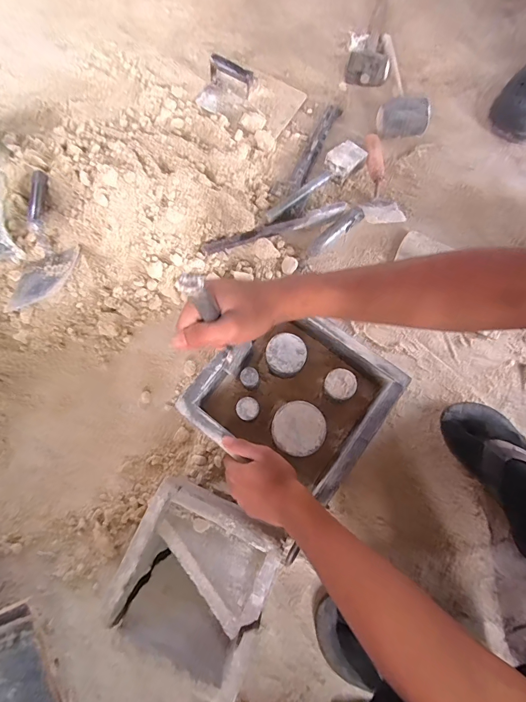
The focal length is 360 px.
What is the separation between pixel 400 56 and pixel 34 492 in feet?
3.830

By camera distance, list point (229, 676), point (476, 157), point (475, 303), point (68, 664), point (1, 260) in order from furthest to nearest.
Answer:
point (476, 157) > point (1, 260) > point (68, 664) > point (229, 676) > point (475, 303)

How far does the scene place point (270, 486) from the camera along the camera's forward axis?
0.440m

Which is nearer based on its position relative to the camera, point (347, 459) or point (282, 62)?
point (347, 459)

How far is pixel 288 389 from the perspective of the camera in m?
0.567

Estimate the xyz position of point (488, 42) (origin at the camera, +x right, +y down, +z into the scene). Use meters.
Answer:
(0.522, -0.714, 0.837)

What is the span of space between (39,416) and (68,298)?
0.213m

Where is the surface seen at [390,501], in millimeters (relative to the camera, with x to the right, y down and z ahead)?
(208, 246, 591)

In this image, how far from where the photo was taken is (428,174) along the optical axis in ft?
2.532

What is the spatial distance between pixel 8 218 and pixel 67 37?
0.521 m

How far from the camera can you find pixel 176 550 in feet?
1.621

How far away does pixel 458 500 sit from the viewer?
1.947 feet

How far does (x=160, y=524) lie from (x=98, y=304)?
39.7 cm

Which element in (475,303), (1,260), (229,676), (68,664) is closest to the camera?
(475,303)

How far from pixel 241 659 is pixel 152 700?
0.729 ft

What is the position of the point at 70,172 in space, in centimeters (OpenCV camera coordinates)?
(-36.0, -33.3, 67.5)

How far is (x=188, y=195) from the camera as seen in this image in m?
0.649

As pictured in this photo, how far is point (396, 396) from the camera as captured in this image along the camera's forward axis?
0.512 meters

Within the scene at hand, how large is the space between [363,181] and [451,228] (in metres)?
0.205

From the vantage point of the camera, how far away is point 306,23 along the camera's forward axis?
87.8 cm

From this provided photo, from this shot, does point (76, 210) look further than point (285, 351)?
Yes

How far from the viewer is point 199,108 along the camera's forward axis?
787 mm
